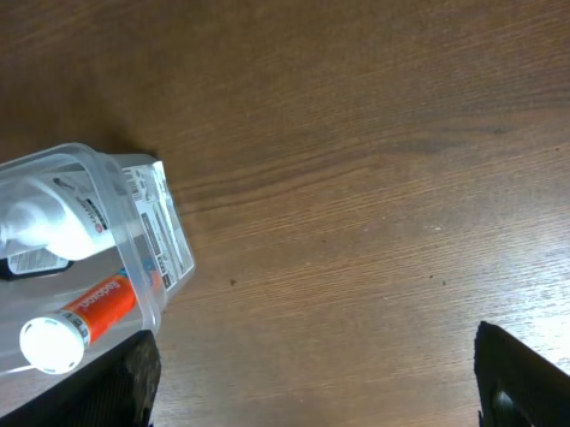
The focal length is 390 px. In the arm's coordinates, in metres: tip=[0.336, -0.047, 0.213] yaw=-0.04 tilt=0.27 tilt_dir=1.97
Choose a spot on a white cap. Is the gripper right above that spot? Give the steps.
White cap: at (52, 338)
Spot straight below the gripper: (335, 202)
Offset right in the picture ≈ -0.140 m
Offset up in the picture ≈ -0.052 m
Picture right, in the arm's axes = (cos(yaw), sin(yaw)) = (cos(-0.04), sin(-0.04)) = (0.999, -0.040)
Picture up, in the arm's axes = (-sin(yaw), cos(yaw)) = (0.040, 0.999)
Move = offset right * picture right + offset up * picture up = -0.140 * (0.999, -0.040) + (-0.052) * (0.040, 0.999) = (-0.142, -0.046) m
Goal = tip + move = (0.336, -0.047) + (-0.142, -0.046) = (0.194, -0.093) m
Distance to move = sqrt((-0.142)^2 + (-0.046)^2) = 0.149 m
Lined up (within 0.02 m)? 0.149 >= 0.02, so no
